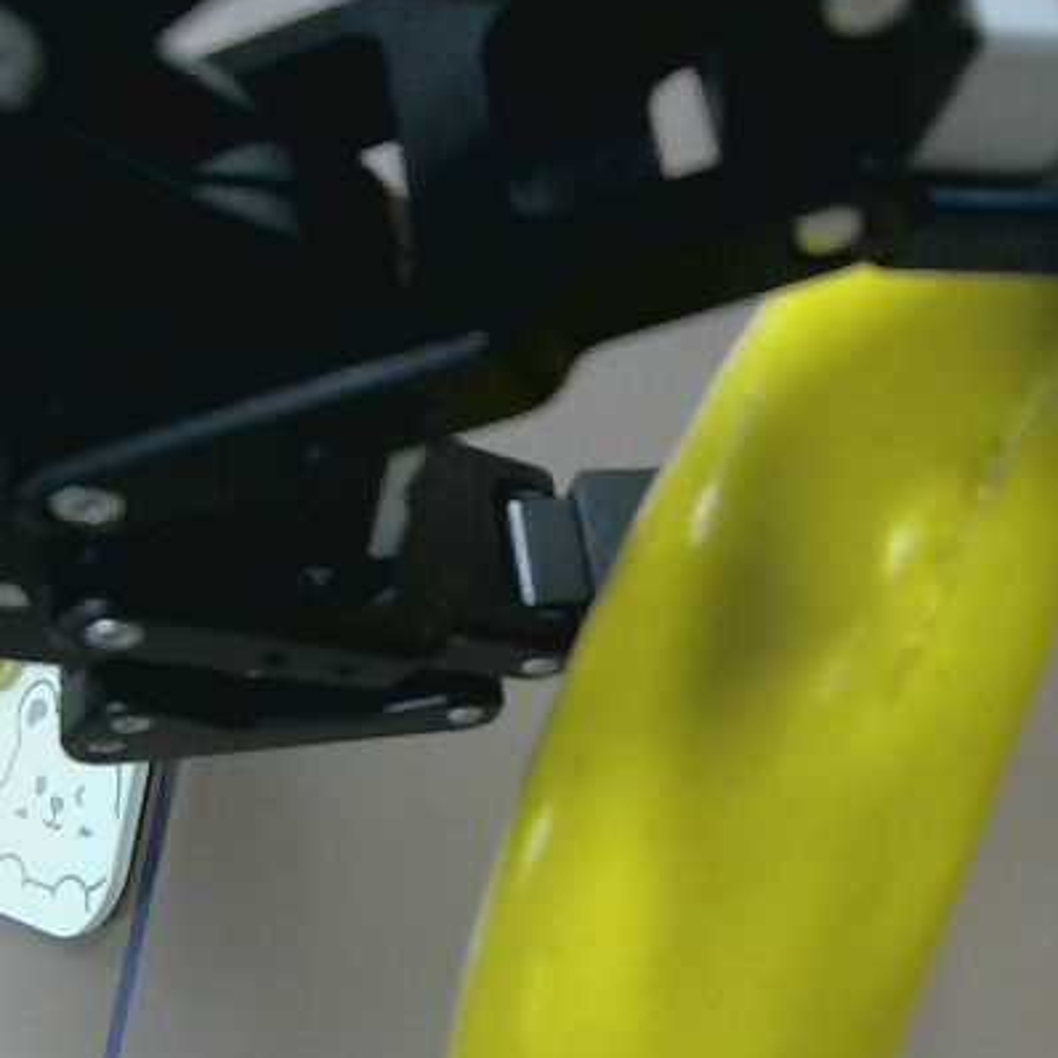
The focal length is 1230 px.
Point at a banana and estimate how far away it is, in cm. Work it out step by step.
Position in the image: (772, 750)
Edges: (569, 675), (979, 824)
Size in the image = sqrt((979 - 569)^2 + (824 - 675)^2) = 436 px
Physical size ≈ 4.2 cm
Depth = focal length * physical size / size in the image = 1230 * 4.2 / 436 = 11.8 cm
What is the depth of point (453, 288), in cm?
9.9
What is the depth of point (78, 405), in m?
0.105
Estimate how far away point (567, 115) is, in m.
0.098
